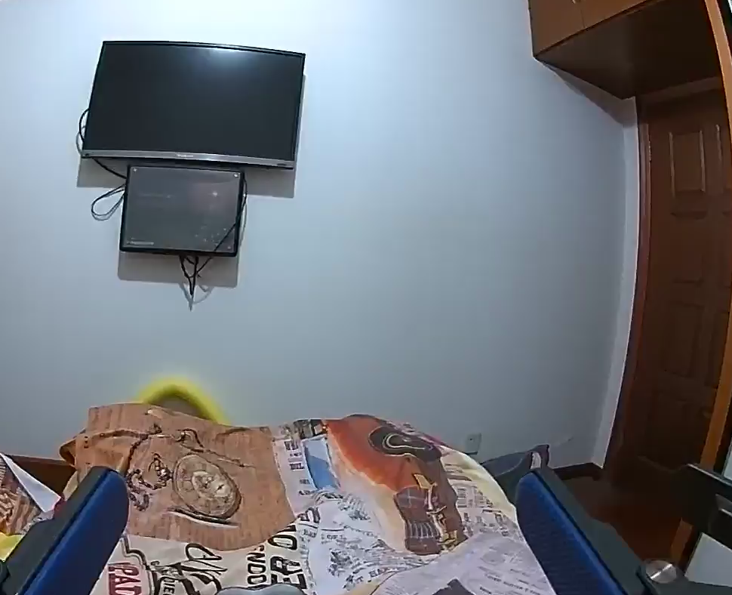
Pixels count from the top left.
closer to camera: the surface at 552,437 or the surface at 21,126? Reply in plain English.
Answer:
The surface at 21,126 is nearer the lens.
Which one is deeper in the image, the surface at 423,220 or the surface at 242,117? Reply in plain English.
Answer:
Probably the surface at 423,220.
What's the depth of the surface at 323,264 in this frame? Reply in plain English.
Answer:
Approximately 1.64 m.
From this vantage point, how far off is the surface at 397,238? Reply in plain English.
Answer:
The surface at 397,238 sits about 1.73 m away.
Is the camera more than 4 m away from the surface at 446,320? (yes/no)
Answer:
no
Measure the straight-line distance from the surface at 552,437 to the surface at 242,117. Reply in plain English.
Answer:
1.96 m
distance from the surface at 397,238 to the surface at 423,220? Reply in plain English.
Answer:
Around 0.13 m, point to point.
